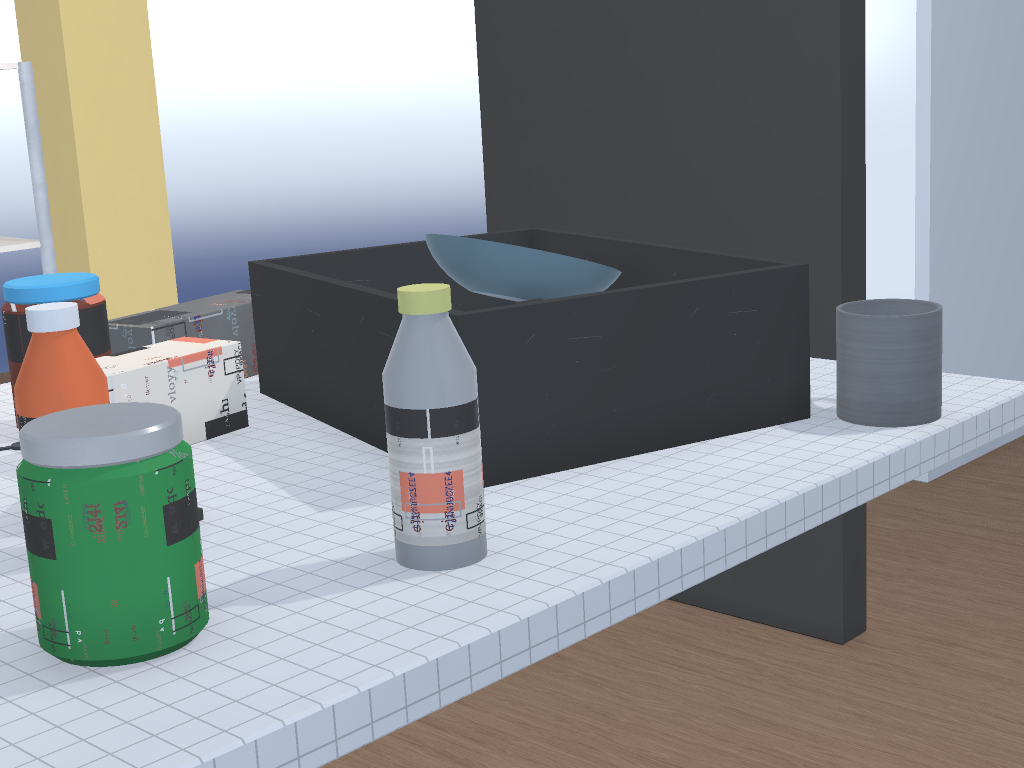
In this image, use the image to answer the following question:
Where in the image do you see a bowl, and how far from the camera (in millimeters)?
[516, 269], 1187 millimeters

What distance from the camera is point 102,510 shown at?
70.0 cm

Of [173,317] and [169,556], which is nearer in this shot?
[169,556]

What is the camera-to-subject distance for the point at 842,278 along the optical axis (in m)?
2.52

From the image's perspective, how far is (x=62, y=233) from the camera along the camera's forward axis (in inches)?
148.97

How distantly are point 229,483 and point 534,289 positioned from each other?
1.028 feet

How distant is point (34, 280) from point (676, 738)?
1.47 m

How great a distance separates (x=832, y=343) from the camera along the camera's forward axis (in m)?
2.56

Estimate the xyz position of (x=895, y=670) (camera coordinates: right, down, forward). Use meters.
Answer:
(0.669, 0.499, 2.551)

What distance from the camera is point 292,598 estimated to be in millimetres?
803

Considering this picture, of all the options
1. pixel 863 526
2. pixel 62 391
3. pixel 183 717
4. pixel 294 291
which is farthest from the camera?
pixel 863 526

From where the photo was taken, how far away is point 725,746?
2.31 m

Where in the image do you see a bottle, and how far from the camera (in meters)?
[433,437], 0.817 meters

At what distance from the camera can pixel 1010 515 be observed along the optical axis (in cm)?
333.8

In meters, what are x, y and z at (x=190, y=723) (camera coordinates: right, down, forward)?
(-0.144, 0.152, 0.654)

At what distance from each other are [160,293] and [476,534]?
3193 millimetres

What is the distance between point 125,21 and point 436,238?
2783 millimetres

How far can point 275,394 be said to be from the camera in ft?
4.24

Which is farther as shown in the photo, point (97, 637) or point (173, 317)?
point (173, 317)
